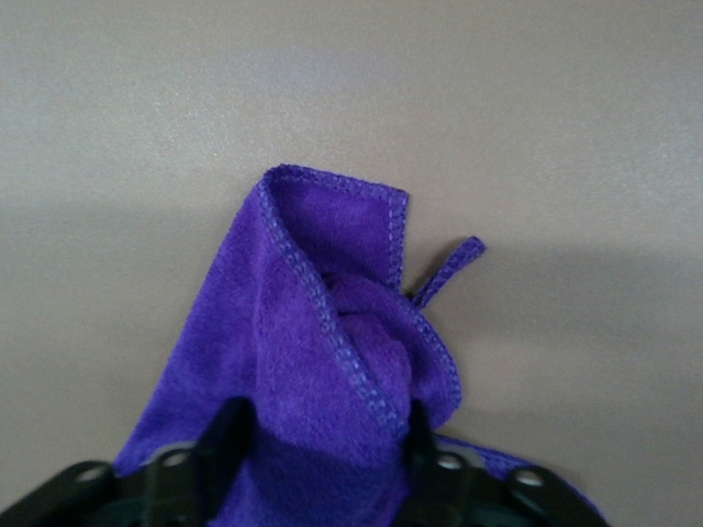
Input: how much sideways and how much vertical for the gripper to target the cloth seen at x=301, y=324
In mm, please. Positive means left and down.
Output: [+5, -47]
